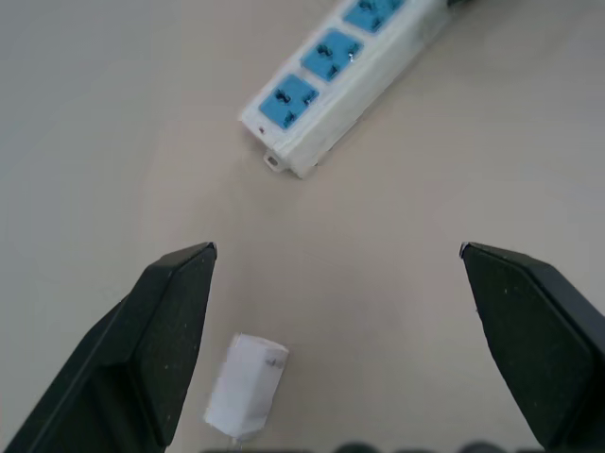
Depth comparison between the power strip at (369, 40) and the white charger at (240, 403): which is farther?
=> Between the power strip at (369, 40) and the white charger at (240, 403), the object deeper in the scene is the power strip.
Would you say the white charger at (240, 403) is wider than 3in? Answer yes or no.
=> no
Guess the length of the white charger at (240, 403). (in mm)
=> At full length, the white charger at (240, 403) measures close to 52mm.
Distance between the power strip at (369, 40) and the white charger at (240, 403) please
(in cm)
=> Between the power strip at (369, 40) and the white charger at (240, 403), the distance is 22.3cm.
